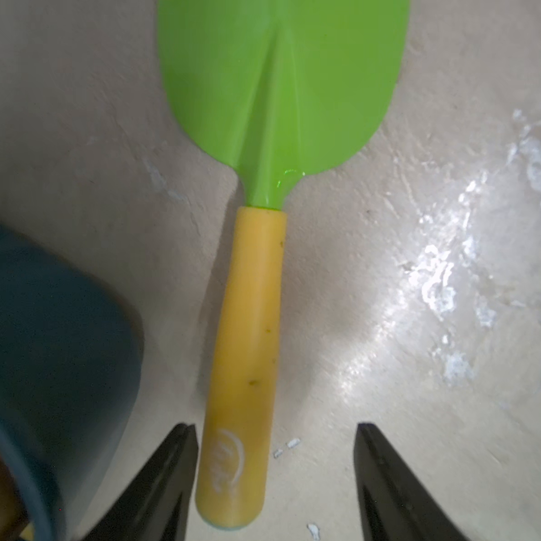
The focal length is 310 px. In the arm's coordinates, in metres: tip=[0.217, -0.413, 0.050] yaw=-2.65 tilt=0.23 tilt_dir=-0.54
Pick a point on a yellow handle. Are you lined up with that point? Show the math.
Yellow handle: at (246, 354)
Going straight down, the gripper lands at: (278, 424)
Error right in the picture: about -0.010 m
Error up in the picture: about 0.024 m
Picture right, in the arm's axes = (cos(yaw), sin(yaw)) = (cos(-2.65), sin(-2.65)) = (-0.882, -0.472)
Picture up, in the arm's axes = (-sin(yaw), cos(yaw)) = (0.472, -0.882)
Move = error right * picture right + error up * picture up = -0.010 * (-0.882, -0.472) + 0.024 * (0.472, -0.882) = (0.020, -0.016) m
New position = tip + move = (0.217, -0.413) + (0.020, -0.016) = (0.237, -0.429) m
Length of the move = sqrt(0.020^2 + (-0.016)^2) = 0.026 m
Lined up (within 0.02 m)? 0.026 >= 0.02, so no
